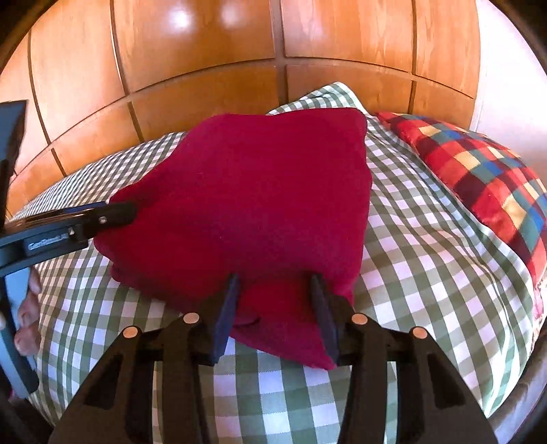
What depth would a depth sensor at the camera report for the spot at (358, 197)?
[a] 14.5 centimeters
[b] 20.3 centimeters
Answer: [a]
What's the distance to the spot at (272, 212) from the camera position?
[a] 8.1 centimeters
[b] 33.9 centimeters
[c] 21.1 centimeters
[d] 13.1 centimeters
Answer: [d]
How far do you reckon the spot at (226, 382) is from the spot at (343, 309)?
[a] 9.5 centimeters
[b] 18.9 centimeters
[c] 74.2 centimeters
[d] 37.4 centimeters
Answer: [a]
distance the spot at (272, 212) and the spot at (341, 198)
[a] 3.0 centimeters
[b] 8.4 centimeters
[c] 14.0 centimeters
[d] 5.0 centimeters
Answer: [d]
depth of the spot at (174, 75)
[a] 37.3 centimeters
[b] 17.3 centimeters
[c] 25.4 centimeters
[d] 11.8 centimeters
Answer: [a]
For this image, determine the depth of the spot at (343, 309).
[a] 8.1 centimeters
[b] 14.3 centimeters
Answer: [a]
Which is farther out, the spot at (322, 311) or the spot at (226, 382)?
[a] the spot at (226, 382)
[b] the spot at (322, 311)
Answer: [a]
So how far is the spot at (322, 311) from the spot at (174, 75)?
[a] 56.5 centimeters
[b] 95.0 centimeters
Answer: [a]
